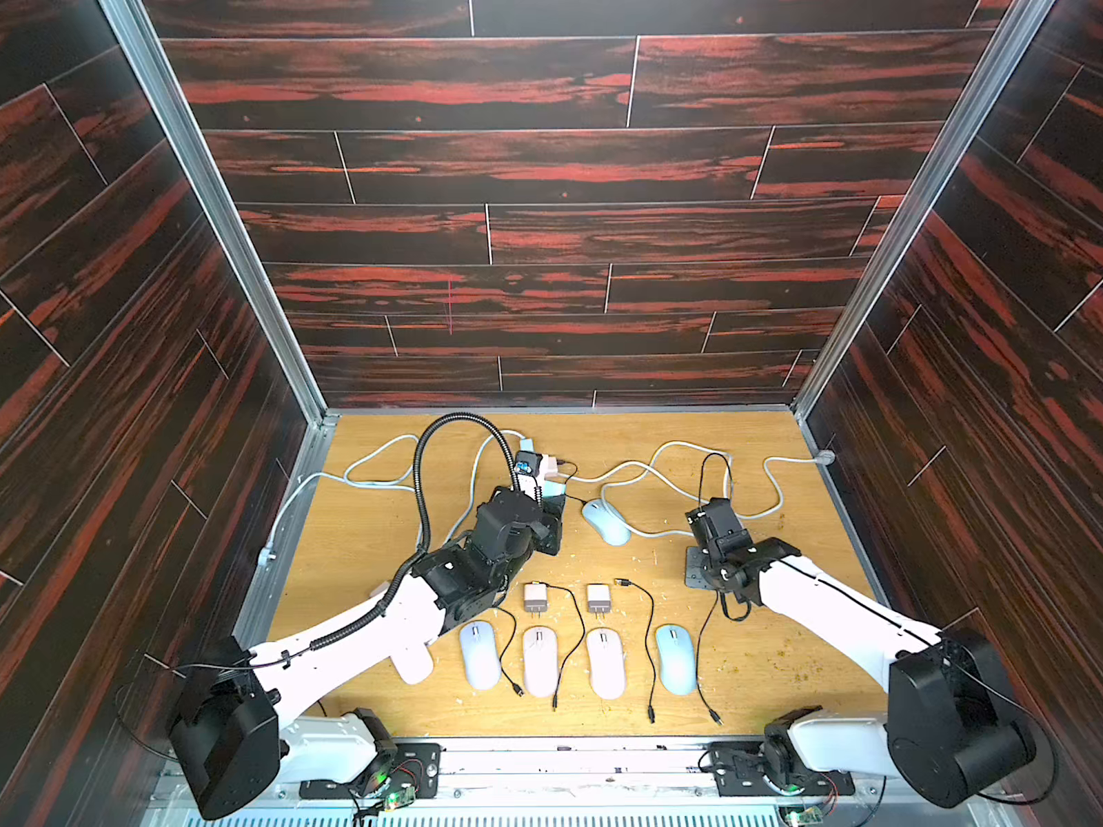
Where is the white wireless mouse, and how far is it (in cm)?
(413, 663), 84.3 cm
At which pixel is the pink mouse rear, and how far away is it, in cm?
(605, 654), 84.3 cm
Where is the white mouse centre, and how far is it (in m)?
(478, 639), 0.848 m
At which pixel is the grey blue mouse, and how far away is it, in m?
(678, 668), 0.834 m
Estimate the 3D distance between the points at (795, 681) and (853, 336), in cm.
71.2
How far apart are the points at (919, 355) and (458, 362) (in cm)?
88.1
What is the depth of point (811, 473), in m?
1.121
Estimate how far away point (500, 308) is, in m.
1.023
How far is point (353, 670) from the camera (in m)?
0.477
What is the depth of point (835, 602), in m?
0.527
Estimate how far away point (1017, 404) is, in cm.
69.7
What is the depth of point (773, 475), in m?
1.093
